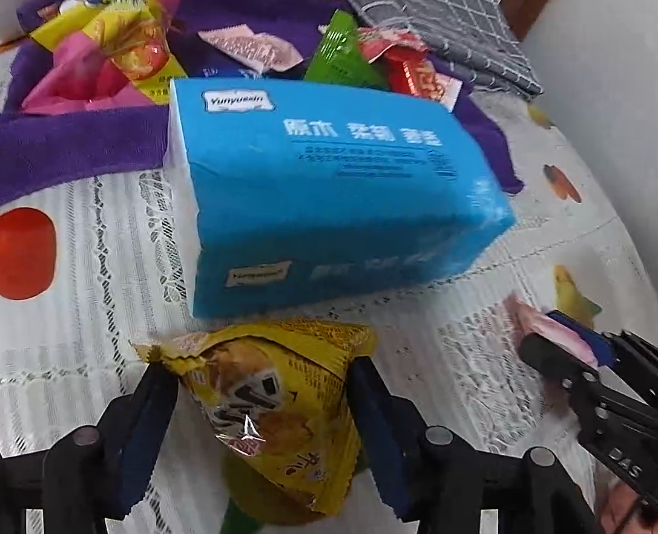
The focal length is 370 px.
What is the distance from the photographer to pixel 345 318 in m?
0.169

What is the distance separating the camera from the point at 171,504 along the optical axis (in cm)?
10.3

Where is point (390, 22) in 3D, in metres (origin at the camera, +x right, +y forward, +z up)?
(0.068, 0.292, 0.226)

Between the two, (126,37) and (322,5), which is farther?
(322,5)

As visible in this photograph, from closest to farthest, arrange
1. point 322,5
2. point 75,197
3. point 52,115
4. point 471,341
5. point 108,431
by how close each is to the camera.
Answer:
point 108,431 < point 52,115 < point 75,197 < point 471,341 < point 322,5

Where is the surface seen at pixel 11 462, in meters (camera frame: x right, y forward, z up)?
(-0.068, 0.051, -0.045)

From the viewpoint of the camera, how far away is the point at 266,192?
11.5cm

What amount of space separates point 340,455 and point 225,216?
0.082 m

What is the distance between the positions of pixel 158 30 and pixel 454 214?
173 millimetres

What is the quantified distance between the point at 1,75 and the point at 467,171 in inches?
12.51

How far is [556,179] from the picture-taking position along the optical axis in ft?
1.155

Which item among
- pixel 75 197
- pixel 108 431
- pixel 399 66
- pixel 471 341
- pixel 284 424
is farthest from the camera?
pixel 399 66

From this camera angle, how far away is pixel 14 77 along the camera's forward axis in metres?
0.132

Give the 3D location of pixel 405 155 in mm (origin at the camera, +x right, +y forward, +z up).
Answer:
(33, 149, 46)

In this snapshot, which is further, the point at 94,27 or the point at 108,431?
the point at 94,27

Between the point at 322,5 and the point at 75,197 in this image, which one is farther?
the point at 322,5

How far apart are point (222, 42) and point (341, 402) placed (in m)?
0.242

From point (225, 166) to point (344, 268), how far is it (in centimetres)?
6.2

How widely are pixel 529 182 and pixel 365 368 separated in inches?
11.83

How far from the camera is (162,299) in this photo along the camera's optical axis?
143mm

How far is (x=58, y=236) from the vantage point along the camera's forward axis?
136mm

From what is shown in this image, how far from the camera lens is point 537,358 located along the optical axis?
185 millimetres

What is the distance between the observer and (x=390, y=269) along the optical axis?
164 millimetres
